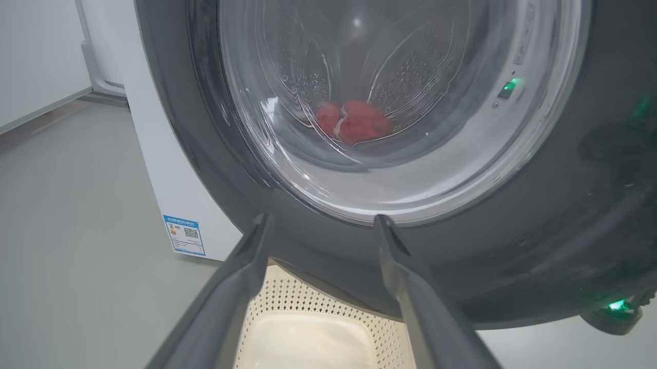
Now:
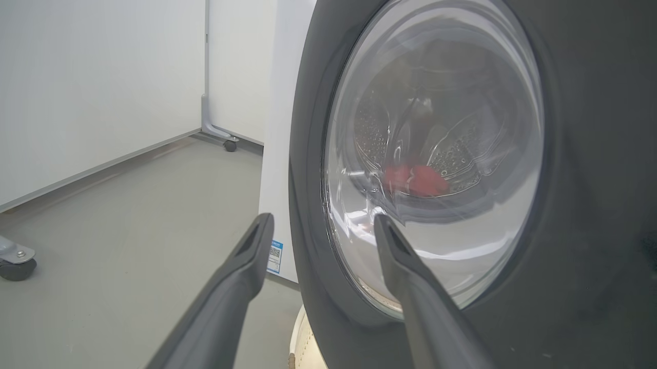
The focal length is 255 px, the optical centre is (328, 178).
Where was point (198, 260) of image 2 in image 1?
[95, 255]
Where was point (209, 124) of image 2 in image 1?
[102, 80]
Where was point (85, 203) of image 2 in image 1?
out of view
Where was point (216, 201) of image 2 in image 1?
[120, 177]
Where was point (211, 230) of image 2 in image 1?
[113, 214]
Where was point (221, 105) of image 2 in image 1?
[109, 53]
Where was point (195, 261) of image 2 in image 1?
[91, 256]
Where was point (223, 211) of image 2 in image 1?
[129, 188]
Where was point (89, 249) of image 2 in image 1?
out of view
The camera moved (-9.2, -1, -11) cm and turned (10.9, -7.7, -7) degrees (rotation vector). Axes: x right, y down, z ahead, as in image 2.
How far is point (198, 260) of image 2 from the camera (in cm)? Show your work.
Same point in image 1: (95, 255)
Lens distortion: too large to triangulate
Depth by eye ≈ 61.0 cm
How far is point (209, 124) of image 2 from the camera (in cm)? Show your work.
Same point in image 1: (102, 80)
Lens distortion: too large to triangulate
Depth by eye ≈ 103.9 cm
